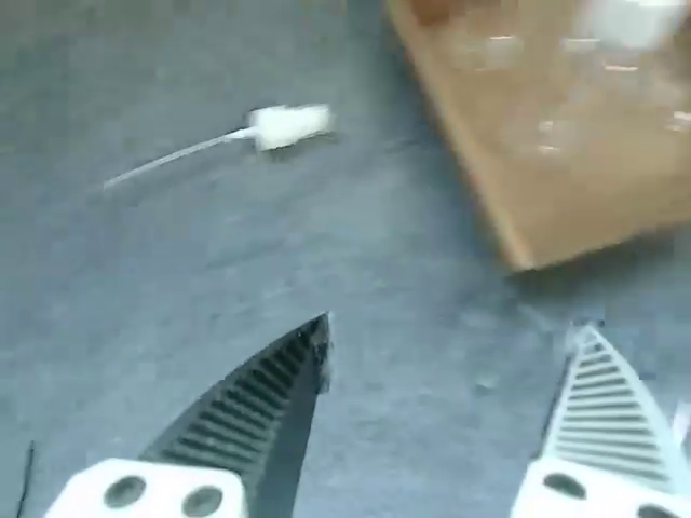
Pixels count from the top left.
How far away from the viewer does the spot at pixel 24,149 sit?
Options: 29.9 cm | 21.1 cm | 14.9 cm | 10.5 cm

29.9 cm

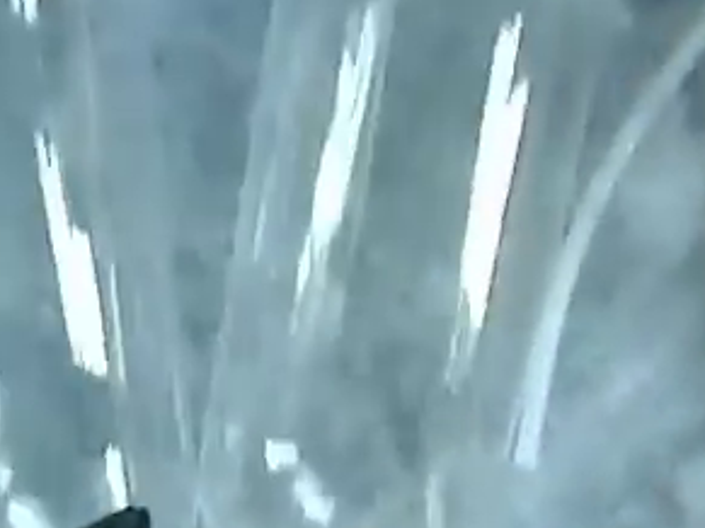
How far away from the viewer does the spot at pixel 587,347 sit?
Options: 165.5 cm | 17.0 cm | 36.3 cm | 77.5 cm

17.0 cm

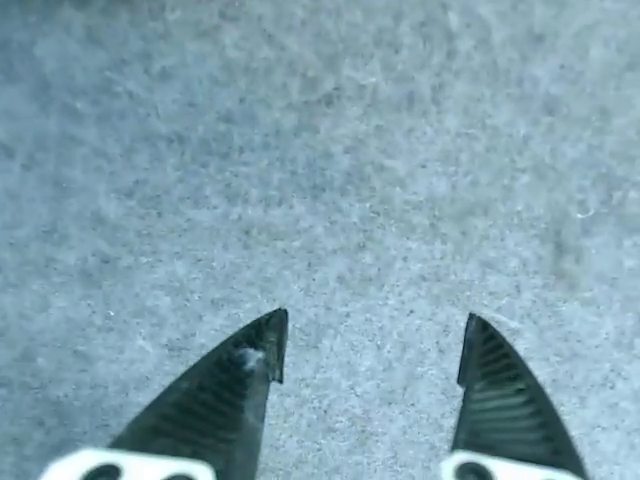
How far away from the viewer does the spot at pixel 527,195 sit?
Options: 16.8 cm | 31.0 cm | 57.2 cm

16.8 cm

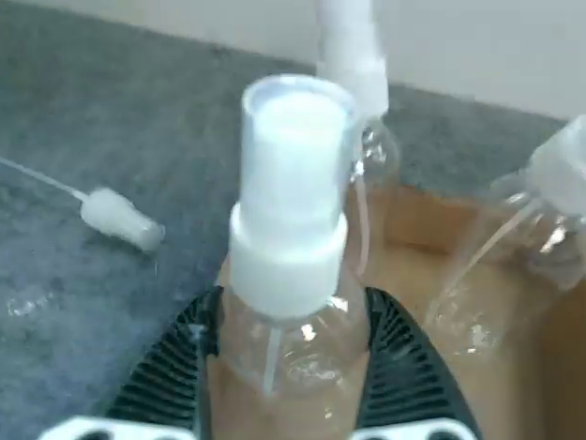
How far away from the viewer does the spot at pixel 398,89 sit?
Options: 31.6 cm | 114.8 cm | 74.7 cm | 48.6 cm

31.6 cm

